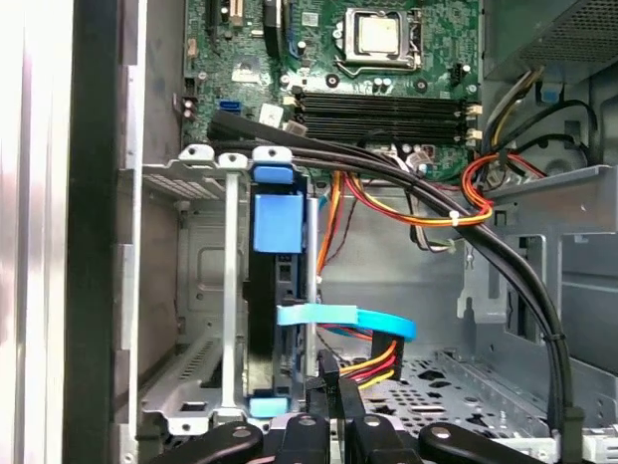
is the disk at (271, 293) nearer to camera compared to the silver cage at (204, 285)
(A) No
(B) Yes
B
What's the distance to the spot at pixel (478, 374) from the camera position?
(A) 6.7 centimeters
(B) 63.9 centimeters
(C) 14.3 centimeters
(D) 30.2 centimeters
D
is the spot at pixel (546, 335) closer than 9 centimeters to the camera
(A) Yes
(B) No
B
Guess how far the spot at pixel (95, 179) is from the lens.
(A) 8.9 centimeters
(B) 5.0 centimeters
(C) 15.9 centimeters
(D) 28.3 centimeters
C
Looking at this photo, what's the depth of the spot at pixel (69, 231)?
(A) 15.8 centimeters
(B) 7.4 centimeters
A
